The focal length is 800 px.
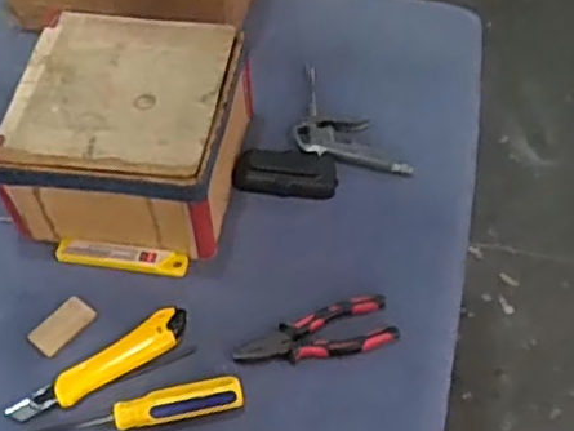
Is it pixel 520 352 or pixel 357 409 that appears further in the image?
pixel 520 352

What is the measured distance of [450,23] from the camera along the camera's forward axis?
3.467 ft

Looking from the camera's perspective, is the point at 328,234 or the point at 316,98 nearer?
the point at 328,234

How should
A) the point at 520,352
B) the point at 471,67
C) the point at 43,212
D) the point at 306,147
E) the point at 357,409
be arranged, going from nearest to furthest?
1. the point at 357,409
2. the point at 43,212
3. the point at 306,147
4. the point at 471,67
5. the point at 520,352

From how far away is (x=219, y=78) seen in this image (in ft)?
2.706

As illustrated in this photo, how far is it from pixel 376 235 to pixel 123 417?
1.059 feet

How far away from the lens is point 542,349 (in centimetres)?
160.9

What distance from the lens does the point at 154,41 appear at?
34.23 inches

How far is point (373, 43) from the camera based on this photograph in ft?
3.396

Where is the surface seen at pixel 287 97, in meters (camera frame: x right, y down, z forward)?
(0.000, -0.141, 0.961)

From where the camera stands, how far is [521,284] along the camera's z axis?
5.522 feet

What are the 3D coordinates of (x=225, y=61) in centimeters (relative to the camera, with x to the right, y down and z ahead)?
(-6.5, -16.2, 84.2)

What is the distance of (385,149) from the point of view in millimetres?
933

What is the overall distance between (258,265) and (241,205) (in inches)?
3.16

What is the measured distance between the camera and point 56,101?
802 millimetres

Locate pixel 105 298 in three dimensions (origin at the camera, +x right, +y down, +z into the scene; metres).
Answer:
(-0.182, 0.083, 0.799)

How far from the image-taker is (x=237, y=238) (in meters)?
0.847

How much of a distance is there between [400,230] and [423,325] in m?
0.118

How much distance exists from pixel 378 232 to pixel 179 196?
0.229 meters

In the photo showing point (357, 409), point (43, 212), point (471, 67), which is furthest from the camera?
point (471, 67)

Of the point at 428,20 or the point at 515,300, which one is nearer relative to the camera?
the point at 428,20

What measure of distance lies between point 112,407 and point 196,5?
520 mm

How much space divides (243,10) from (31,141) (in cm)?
37.8
